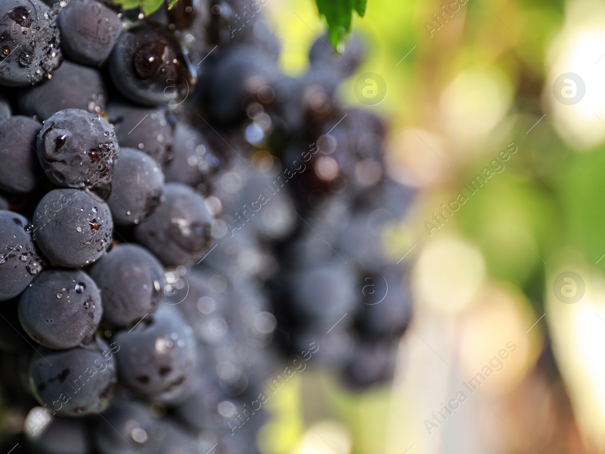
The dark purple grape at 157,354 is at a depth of 4 in.
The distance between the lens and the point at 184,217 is 4 in.
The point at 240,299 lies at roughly 6 in from the camera.
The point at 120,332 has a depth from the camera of 4 in.
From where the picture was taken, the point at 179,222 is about 4 in away.
